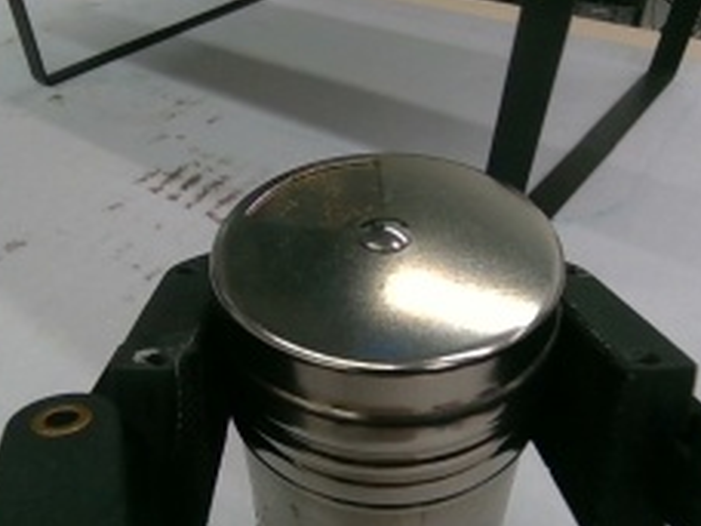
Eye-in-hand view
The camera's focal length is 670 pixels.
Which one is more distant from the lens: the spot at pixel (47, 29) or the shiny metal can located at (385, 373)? spot at pixel (47, 29)
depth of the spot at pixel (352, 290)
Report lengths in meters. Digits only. 0.068
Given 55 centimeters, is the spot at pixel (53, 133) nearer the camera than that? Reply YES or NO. YES
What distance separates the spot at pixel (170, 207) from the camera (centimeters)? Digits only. 28.5
